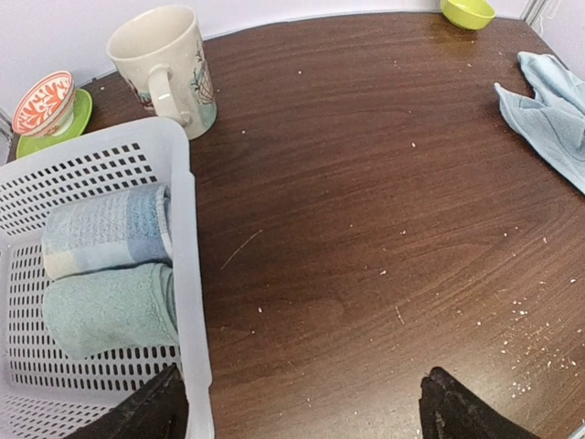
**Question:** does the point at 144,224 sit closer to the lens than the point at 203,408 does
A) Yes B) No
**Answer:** B

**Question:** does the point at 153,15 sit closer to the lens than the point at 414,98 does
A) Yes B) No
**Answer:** A

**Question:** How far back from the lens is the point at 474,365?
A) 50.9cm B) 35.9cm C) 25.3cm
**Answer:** C

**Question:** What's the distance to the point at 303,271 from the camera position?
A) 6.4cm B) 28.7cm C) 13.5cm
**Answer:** B

